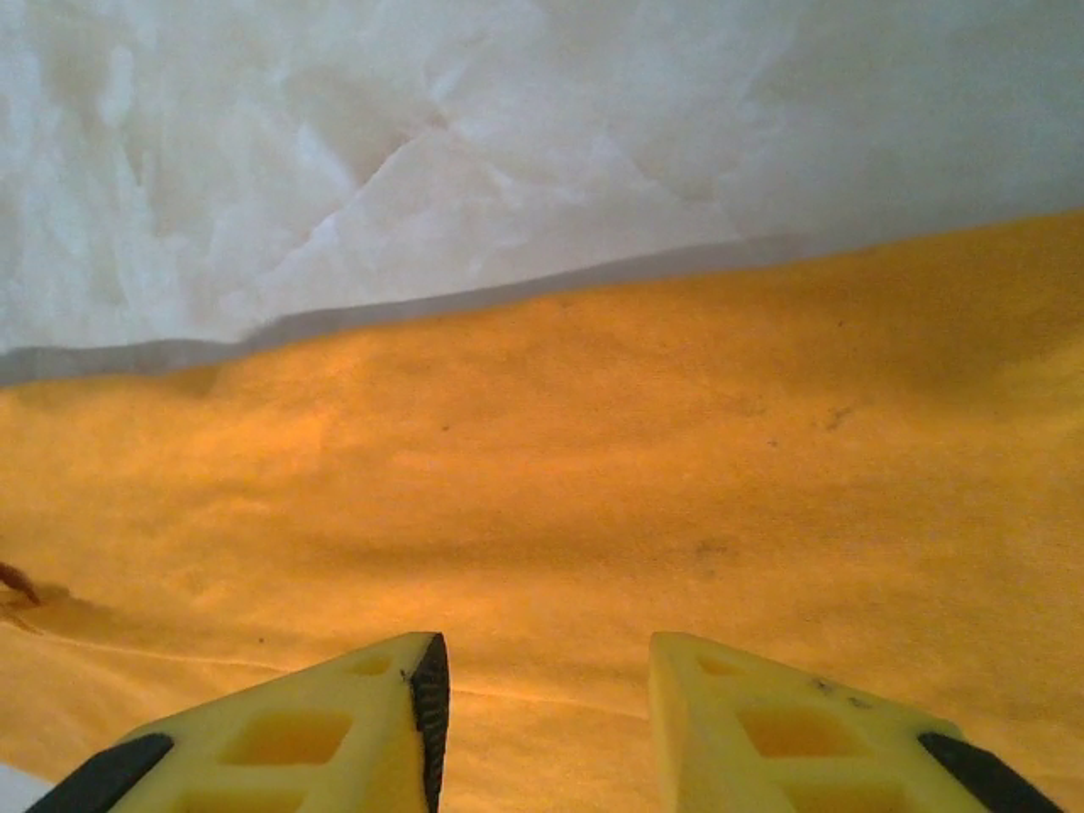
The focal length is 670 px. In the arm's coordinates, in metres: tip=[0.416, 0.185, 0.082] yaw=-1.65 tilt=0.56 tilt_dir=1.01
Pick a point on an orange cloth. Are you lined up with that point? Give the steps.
Orange cloth: at (810, 464)
Spot straight below the gripper: (685, 519)
Offset right in the picture ~ 0.025 m
Offset up in the picture ~ 0.016 m
Picture right, in the arm's axes = (cos(yaw), sin(yaw)) = (cos(-1.65), sin(-1.65)) = (-0.079, -0.997)
Picture up, in the arm's axes = (-sin(yaw), cos(yaw)) = (0.997, -0.079)
Move = offset right * picture right + offset up * picture up = 0.025 * (-0.079, -0.997) + 0.016 * (0.997, -0.079) = (0.014, -0.026) m
Target = tip + move = (0.416, 0.185) + (0.014, -0.026) = (0.430, 0.159) m
Length of the move = sqrt(0.014**2 + (-0.026)**2) = 0.030 m
Lined up (within 0.02 m)? 0.030 >= 0.02, so no
